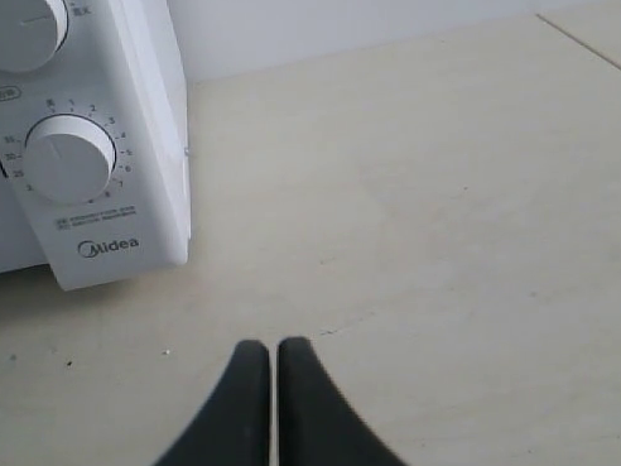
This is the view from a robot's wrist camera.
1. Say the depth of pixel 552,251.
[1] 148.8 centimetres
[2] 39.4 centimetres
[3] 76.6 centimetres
[2]
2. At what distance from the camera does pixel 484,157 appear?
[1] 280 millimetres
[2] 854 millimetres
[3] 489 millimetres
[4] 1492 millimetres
[3]
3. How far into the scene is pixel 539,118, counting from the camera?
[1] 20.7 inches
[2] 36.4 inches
[1]
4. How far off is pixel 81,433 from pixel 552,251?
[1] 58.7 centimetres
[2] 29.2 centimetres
[2]
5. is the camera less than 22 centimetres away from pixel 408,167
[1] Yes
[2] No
[2]
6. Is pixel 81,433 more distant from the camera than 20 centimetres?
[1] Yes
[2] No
[1]
